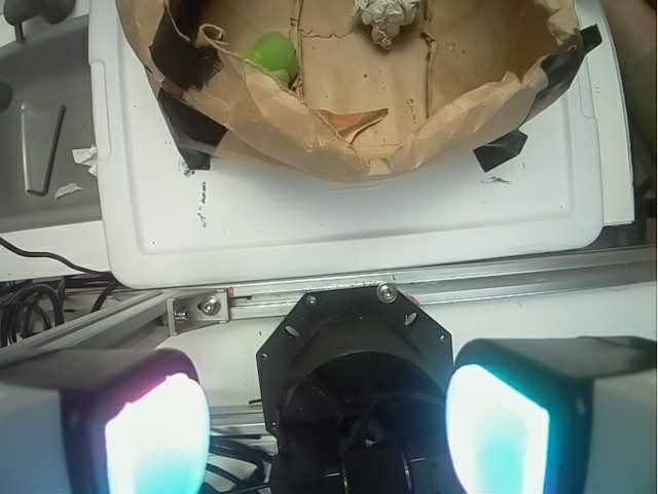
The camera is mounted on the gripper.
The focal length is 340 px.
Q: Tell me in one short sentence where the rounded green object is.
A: The rounded green object is in the brown paper bag.
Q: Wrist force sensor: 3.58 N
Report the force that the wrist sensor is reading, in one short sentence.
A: The wrist sensor reads 3.58 N.
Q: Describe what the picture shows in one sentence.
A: A robot gripper with two brightly lit fingers faces an open brown paper bag with a few items in it, set on a white plastic surface.
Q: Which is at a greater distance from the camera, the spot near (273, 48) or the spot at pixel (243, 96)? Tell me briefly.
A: The spot near (273, 48), by depth.
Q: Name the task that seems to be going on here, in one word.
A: Sorting
